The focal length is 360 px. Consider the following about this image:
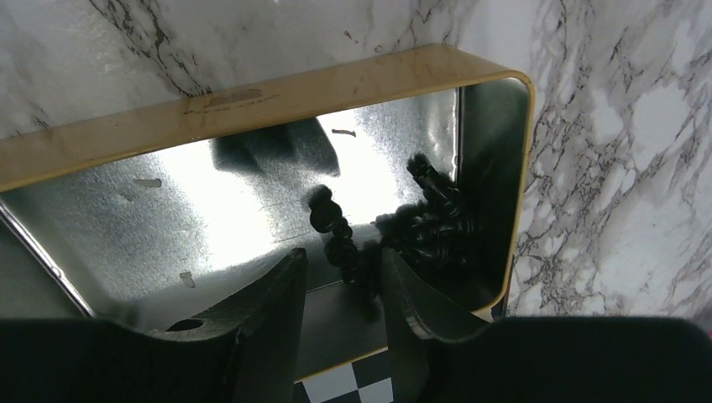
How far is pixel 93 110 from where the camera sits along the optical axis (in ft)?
0.42

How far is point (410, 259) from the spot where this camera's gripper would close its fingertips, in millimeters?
53

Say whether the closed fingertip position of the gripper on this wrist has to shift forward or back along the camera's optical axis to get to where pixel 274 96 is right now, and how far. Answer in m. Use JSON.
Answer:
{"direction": "back", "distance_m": 0.032}

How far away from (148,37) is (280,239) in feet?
0.32

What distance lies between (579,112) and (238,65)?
17.2cm

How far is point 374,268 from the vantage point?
0.643 ft

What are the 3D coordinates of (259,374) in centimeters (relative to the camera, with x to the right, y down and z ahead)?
(-2.0, 3.3, 7.1)

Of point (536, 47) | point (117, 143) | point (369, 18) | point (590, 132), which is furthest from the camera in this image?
point (590, 132)

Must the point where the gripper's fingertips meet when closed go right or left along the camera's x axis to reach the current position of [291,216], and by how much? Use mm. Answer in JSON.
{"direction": "left", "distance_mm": 25}

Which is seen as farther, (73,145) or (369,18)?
(369,18)

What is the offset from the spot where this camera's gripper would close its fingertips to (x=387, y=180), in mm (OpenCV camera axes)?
(21, -31, 29)

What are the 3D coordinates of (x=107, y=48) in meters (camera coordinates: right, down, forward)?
(-0.084, -0.052, 0.119)

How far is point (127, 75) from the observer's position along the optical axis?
125mm

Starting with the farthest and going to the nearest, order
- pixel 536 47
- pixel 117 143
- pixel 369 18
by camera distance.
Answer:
pixel 536 47 → pixel 369 18 → pixel 117 143

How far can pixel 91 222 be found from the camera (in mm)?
146

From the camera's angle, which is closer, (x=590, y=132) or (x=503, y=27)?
(x=503, y=27)

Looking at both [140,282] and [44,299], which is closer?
[44,299]

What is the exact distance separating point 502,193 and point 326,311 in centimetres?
10.5

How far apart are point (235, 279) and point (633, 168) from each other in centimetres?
24.9

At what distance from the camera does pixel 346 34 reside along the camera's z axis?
138mm

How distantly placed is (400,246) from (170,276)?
0.367ft

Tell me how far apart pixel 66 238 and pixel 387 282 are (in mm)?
133

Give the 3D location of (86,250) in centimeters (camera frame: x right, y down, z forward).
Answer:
(-11.5, 1.9, 15.2)

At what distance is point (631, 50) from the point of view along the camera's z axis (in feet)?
0.59

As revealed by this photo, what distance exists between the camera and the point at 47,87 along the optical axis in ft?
0.40

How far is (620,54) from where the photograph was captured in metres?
0.18

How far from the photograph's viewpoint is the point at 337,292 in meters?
0.20
